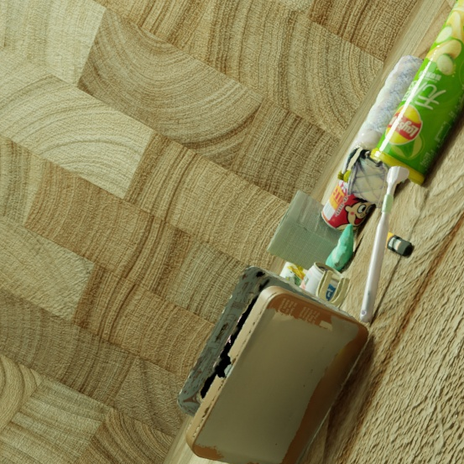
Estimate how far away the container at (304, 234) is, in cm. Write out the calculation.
Endpoints: (318, 202), (286, 261)
True size ≈ 11.1 cm
Size in the image = √((318 − 286)² + (261 − 202)²) = 67 px
Focal length ≈ 770 px
Depth = focal length × true size / size in the image = 770 × 11.1 / 67 = 127.6 cm
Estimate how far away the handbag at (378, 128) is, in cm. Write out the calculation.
Endpoints: (402, 56), (359, 198)
True size ≈ 21.2 cm
Size in the image = √((402 − 359)² + (198 − 56)²) = 148 px
Depth = focal length × true size / size in the image = 770 × 21.2 / 148 = 110.3 cm
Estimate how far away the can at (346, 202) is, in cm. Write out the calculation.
Endpoints: (329, 193), (364, 221)
True size ≈ 7.0 cm
Size in the image = √((364 − 329)² + (221 − 193)²) = 45 px
Depth = focal length × true size / size in the image = 770 × 7.0 / 45 = 119.8 cm
